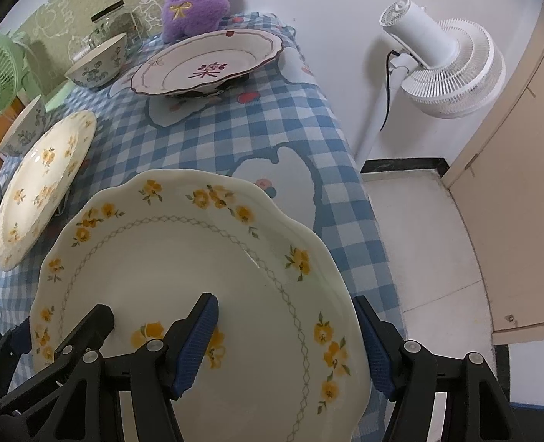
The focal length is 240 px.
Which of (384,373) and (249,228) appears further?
(249,228)

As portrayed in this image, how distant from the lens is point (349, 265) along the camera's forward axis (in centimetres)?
13.2

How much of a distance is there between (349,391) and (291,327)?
0.135 ft

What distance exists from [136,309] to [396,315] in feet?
0.512

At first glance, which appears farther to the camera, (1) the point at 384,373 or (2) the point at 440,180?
(2) the point at 440,180

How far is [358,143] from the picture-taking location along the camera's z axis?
2.764ft

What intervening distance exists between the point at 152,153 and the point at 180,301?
5.32 inches

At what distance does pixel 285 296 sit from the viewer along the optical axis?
108 millimetres

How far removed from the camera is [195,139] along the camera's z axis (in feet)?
0.610

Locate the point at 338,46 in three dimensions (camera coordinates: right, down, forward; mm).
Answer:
(162, -456, 473)

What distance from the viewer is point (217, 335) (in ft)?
0.367

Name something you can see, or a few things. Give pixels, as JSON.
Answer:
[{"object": "white fan", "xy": [442, 63]}]

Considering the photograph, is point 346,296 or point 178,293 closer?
point 346,296

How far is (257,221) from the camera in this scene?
0.114 metres

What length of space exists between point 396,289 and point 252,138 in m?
0.152

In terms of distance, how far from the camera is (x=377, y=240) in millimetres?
138

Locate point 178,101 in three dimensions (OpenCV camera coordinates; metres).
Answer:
(-0.101, -0.130, 0.218)

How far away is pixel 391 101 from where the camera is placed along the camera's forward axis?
0.461m
